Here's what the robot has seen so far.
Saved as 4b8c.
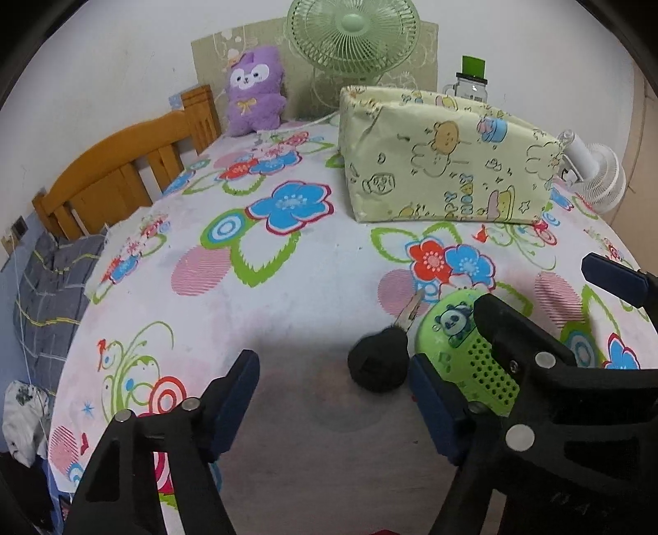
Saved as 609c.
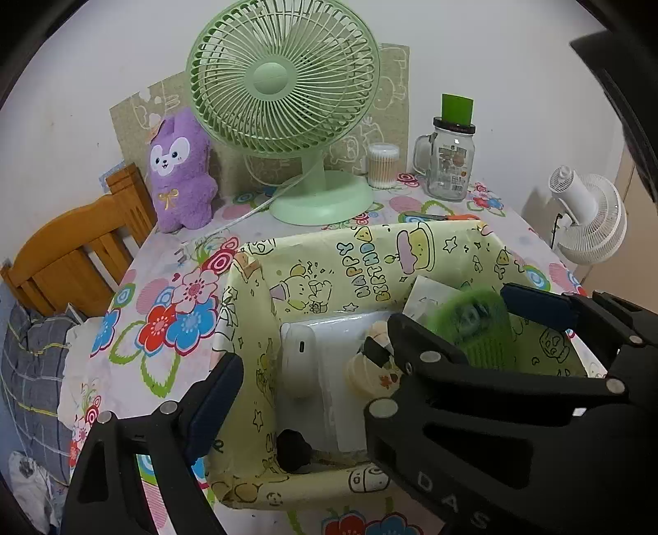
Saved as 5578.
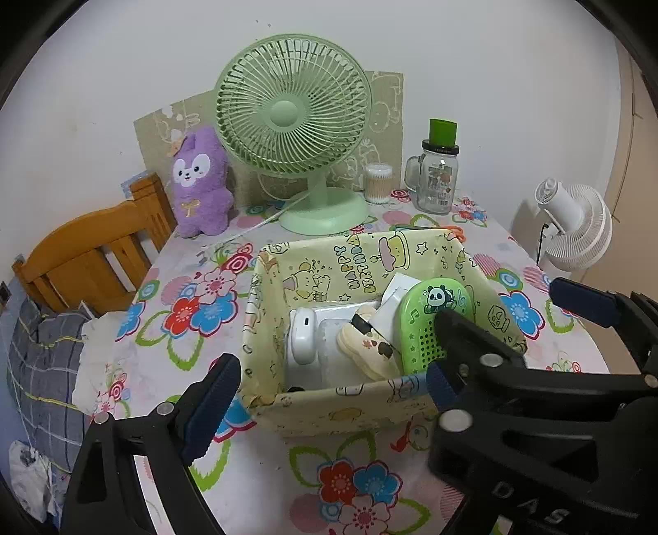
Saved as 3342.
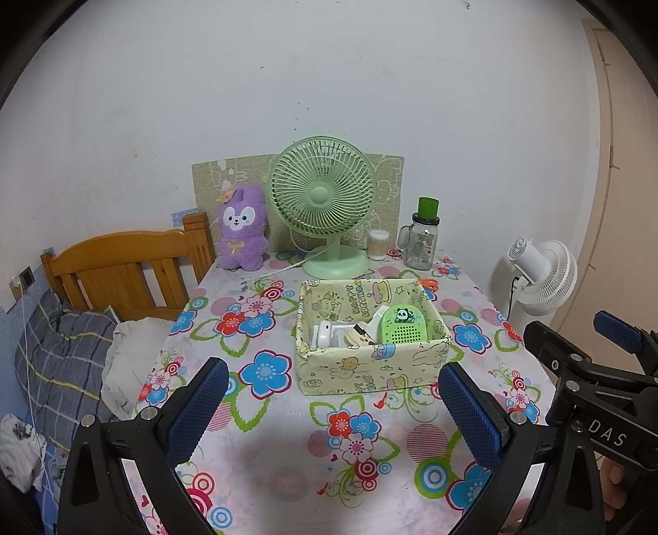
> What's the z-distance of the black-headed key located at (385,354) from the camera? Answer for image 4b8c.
about 12.1 cm
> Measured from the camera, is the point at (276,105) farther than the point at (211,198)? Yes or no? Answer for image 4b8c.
yes
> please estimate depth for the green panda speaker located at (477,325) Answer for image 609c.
about 13.1 cm
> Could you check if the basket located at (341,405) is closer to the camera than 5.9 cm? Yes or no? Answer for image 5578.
no
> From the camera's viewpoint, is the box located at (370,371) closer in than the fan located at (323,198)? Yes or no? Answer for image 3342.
yes
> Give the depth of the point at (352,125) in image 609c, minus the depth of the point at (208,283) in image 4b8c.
7.3 cm
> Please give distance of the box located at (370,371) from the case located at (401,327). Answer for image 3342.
about 8.0 cm
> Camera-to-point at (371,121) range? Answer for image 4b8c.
about 13.0 cm
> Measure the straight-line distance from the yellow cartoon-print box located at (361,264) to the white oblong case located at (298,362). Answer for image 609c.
about 8.4 cm
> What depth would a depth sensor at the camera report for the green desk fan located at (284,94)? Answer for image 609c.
about 19.1 cm
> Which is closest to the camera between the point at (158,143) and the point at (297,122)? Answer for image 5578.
the point at (297,122)
